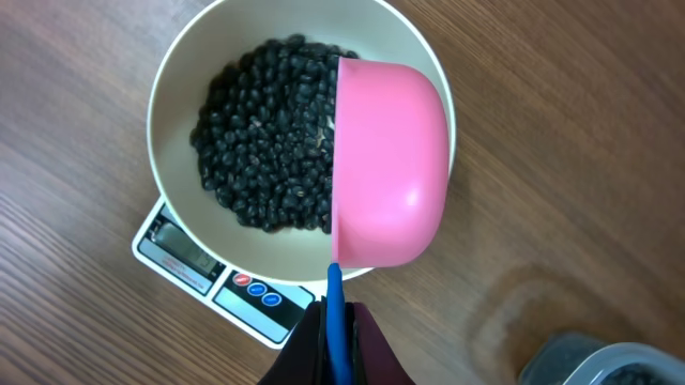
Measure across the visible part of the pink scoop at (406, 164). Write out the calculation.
Actual size ≈ 3.7 cm
Edges: (334, 162), (448, 166)
Apparent size = √((448 - 334)² + (166 - 162)²) = 114 px
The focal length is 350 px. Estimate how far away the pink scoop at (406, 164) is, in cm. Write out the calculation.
Distance from the camera = focal length · actual size / apparent size = 350 · 3.7 / 114 = 11.4 cm
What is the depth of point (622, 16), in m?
0.294
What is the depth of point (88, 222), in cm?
29.0
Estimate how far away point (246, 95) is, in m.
0.228
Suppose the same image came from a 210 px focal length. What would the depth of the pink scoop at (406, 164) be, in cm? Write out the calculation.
Distance from the camera = focal length · actual size / apparent size = 210 · 3.7 / 114 = 6.8 cm
